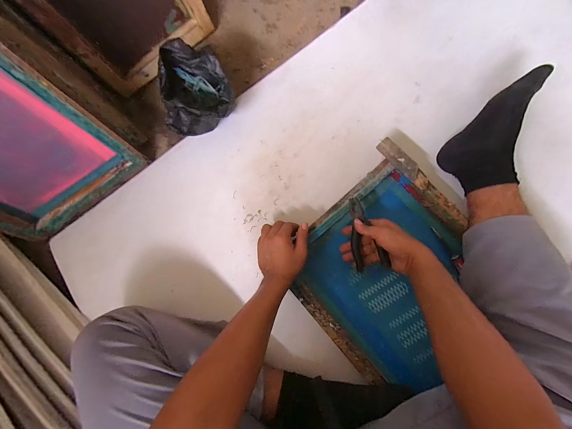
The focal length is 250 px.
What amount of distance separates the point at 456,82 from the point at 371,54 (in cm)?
20.5

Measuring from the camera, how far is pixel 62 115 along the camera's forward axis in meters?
0.480

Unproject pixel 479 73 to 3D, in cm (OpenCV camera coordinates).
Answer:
(43.8, -31.9, 56.3)

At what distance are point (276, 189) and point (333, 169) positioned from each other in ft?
0.450

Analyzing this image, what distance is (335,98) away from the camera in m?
0.587

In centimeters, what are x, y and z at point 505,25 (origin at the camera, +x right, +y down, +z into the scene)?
(49.5, -42.6, 55.9)

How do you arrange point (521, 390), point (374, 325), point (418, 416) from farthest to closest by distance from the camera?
point (374, 325)
point (418, 416)
point (521, 390)

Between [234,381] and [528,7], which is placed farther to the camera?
[528,7]

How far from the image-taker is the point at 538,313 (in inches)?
14.74

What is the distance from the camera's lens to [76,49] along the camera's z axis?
0.521 m

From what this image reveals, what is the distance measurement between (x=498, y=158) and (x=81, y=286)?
3.011ft

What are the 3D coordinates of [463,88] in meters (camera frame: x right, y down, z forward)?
(0.403, -0.287, 0.565)

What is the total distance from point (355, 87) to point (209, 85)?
1.129 feet

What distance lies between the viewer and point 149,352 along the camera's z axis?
0.424m

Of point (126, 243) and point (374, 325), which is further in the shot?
point (126, 243)

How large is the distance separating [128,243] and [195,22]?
0.567 m

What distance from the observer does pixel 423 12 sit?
58.6 cm

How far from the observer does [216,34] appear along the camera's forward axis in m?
0.657

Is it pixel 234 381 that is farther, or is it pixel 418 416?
pixel 418 416

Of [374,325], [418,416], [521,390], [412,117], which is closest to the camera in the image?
[521,390]

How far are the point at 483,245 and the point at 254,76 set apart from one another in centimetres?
63.8

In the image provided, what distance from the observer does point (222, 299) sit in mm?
544

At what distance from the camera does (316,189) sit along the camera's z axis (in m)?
0.569
